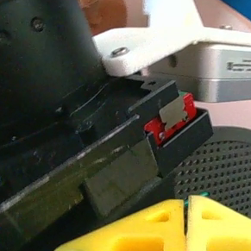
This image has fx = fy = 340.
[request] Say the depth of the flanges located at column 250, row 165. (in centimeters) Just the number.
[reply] 19.0
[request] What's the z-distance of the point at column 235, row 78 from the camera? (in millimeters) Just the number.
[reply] 132
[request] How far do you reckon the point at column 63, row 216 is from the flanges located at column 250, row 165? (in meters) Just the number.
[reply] 0.141
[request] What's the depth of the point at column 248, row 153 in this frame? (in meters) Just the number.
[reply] 0.189
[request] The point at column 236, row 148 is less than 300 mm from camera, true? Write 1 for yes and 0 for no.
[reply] 1
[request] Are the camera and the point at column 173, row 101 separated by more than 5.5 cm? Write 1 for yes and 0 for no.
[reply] 1
